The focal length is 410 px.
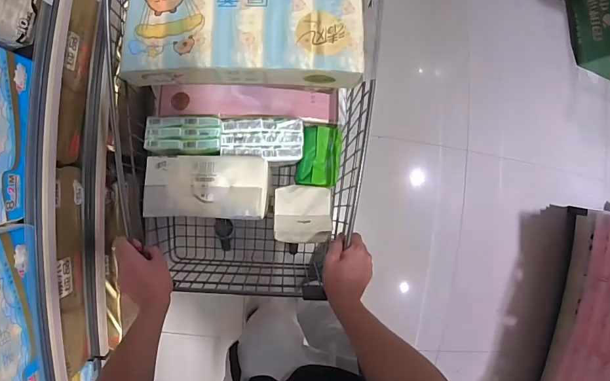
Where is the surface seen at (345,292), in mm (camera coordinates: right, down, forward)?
(63, 153, 600)

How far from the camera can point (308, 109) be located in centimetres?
76.0

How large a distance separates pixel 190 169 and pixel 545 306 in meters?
1.474

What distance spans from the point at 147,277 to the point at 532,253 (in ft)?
4.742

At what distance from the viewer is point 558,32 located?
4.543ft

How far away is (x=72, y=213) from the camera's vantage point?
0.894 metres

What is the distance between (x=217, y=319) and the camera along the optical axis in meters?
1.402

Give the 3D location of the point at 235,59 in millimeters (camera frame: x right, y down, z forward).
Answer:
(-93, -189, 550)

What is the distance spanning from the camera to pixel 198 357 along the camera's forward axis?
1386 mm

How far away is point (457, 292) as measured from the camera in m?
1.466

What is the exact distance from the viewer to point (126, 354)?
43.8 cm

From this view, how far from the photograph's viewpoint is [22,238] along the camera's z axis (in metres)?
0.655

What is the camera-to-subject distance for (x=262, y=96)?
761mm

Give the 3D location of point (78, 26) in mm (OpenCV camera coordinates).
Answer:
(-537, -439, 838)

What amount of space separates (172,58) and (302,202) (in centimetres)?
33.4
